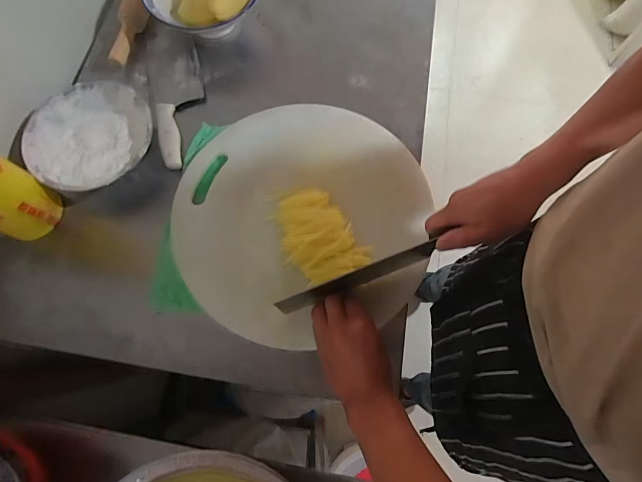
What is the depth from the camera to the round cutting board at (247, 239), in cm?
51.4
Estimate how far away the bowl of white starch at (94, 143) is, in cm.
53.4
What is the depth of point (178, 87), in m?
0.572
